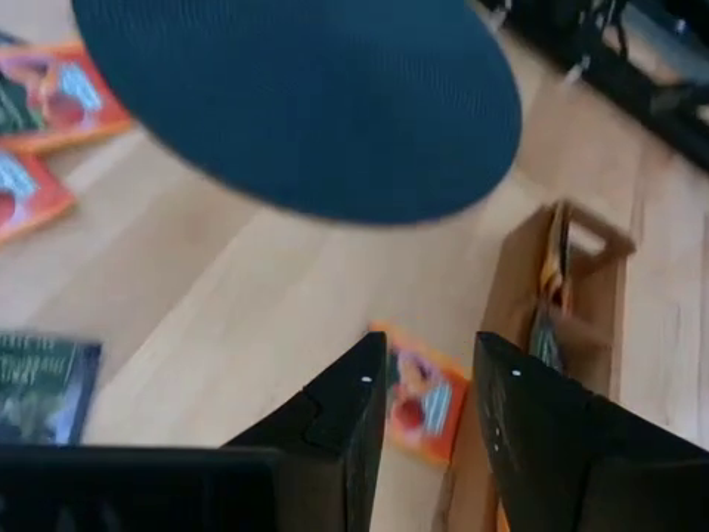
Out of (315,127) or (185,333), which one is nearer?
(185,333)

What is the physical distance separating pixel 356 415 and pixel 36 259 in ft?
0.809

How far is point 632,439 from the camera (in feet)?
0.193

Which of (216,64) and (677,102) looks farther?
(677,102)

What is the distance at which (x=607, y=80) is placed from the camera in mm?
528

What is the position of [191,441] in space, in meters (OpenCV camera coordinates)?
(-0.081, 0.087, 0.239)

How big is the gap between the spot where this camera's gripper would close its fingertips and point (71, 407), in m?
0.192

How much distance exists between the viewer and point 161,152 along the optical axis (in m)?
0.304

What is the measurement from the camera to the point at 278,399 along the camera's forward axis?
26.3 centimetres

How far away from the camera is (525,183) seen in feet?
1.382

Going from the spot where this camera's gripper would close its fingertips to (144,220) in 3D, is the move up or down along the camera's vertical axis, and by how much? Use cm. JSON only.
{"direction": "up", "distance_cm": 4.6}

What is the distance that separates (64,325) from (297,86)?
0.764 ft

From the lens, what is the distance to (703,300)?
445 mm

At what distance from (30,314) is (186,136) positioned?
0.140 m

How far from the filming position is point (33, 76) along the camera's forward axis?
0.283m

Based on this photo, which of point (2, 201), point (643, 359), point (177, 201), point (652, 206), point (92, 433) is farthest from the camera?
point (652, 206)

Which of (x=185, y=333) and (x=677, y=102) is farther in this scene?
(x=677, y=102)

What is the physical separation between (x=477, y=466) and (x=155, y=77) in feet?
1.033

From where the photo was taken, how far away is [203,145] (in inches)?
12.44

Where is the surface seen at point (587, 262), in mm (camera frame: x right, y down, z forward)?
(179, -3, 360)

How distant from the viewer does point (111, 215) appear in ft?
0.903

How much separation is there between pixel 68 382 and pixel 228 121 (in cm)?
19.0

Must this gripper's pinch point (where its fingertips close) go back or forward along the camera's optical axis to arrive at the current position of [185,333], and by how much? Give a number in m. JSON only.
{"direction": "forward", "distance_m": 0.152}

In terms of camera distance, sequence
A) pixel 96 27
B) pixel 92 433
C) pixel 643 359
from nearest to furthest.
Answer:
pixel 92 433, pixel 96 27, pixel 643 359

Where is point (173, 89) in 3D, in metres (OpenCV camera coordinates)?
(-0.121, -0.119, 0.326)

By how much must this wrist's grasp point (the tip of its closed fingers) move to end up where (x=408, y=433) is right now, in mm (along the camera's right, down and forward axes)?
(17, 78, 169)
